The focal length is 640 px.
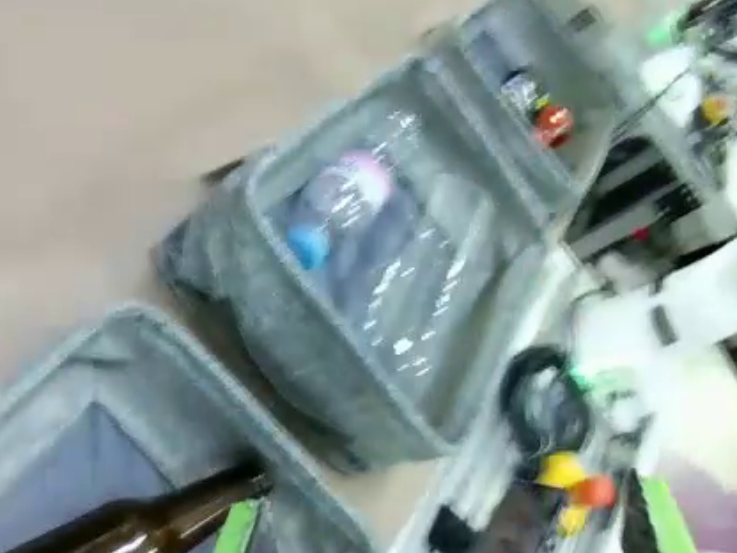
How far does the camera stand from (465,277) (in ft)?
1.93

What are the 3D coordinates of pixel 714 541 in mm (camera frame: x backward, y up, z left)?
(-814, -385, -531)

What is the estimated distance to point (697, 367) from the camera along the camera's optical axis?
98.0cm

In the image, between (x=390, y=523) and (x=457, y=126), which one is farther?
(x=457, y=126)

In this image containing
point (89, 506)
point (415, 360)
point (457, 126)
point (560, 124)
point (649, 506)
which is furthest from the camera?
point (560, 124)

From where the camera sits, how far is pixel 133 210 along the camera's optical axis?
420 mm

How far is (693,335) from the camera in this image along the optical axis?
78.7 centimetres

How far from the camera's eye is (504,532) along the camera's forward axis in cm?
60.9

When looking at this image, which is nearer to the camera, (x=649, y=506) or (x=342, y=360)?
(x=649, y=506)

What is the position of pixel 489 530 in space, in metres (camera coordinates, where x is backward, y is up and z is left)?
(-0.616, -0.258, -0.128)

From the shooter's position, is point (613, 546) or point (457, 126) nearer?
point (457, 126)

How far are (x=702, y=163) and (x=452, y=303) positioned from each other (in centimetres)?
150.7

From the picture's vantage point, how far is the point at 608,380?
33.98 inches

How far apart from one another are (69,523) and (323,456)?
19.4 cm

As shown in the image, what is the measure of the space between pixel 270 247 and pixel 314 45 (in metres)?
0.33

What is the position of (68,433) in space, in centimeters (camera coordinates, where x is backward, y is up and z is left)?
(-33.1, -8.7, 17.1)

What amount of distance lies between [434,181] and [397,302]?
133mm

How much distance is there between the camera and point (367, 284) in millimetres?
518

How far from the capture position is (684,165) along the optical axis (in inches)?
66.45

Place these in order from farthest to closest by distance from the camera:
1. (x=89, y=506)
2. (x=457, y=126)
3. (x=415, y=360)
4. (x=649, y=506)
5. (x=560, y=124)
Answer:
(x=560, y=124)
(x=457, y=126)
(x=415, y=360)
(x=89, y=506)
(x=649, y=506)

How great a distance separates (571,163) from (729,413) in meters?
0.56

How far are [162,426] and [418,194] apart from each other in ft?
1.08

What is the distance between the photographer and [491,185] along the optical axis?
585 millimetres
